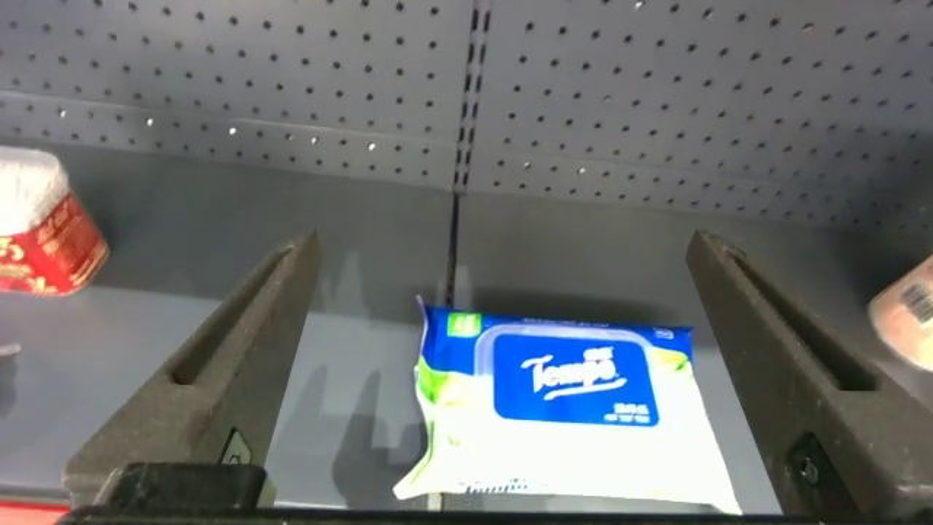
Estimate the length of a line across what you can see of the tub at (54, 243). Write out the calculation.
Physical size ≈ 9.6 cm
Opposite edges: (54, 156), (54, 295)
Apparent size = 295 − 156 = 139 px
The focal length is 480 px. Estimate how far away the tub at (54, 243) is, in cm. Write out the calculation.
Depth = focal length × physical size ÷ apparent size = 480 × 9.6 ÷ 139 = 33.2 cm
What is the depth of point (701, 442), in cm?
27.5
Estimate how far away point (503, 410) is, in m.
0.272
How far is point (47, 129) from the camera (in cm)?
44.0
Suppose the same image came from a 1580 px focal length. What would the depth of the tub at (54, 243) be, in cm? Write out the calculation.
Depth = focal length × physical size ÷ apparent size = 1580 × 9.6 ÷ 139 = 109.1 cm
